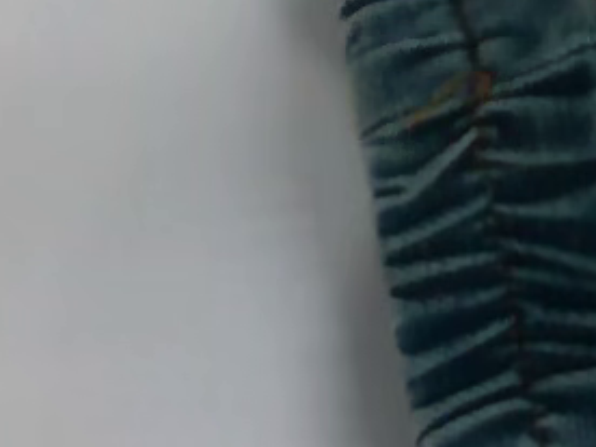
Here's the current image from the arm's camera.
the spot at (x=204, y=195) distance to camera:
21.9 cm
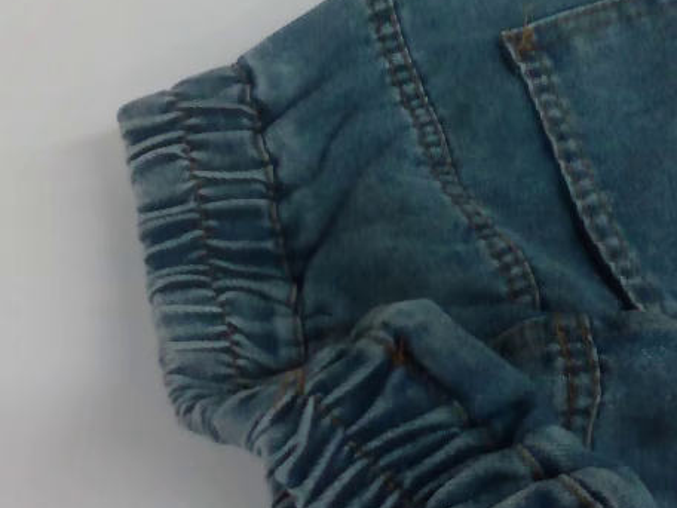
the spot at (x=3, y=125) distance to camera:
30.4 cm
